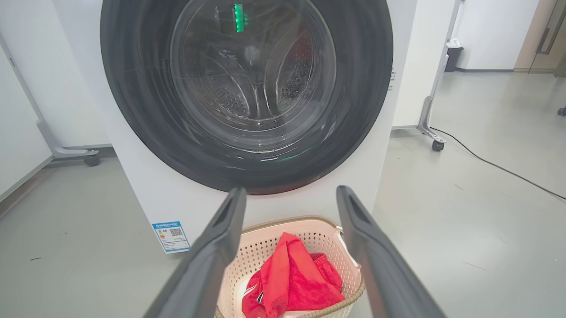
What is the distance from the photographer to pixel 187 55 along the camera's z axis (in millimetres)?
400

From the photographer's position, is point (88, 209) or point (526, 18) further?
point (526, 18)

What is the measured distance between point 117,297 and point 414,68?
1.314 m

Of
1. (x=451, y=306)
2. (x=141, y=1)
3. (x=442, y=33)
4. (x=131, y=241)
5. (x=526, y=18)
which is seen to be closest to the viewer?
(x=141, y=1)

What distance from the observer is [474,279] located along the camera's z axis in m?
0.537

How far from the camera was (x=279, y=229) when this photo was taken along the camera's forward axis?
532 millimetres

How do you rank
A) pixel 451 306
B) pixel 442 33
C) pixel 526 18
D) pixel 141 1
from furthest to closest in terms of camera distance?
pixel 526 18 > pixel 442 33 > pixel 451 306 > pixel 141 1

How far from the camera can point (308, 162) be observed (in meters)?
0.467

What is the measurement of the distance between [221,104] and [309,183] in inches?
10.31

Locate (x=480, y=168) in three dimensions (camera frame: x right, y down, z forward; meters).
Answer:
(0.830, 0.040, 0.952)

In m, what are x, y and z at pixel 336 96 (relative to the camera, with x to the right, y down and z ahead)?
(0.101, -0.118, 0.437)

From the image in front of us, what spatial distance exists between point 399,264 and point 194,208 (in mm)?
533

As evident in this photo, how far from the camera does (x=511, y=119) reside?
1439 millimetres

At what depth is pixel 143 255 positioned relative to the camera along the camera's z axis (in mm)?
623

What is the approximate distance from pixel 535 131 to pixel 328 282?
166.5cm

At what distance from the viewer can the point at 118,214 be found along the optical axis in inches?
30.04

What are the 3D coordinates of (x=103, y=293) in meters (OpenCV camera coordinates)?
(-0.413, 0.311, 0.535)

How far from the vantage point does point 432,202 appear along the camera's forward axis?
780mm

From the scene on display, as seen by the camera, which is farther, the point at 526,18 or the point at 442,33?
the point at 526,18

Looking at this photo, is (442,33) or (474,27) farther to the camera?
(474,27)

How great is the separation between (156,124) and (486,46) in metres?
3.862

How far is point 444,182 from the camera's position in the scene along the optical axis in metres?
0.873

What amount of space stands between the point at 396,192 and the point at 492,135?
883mm
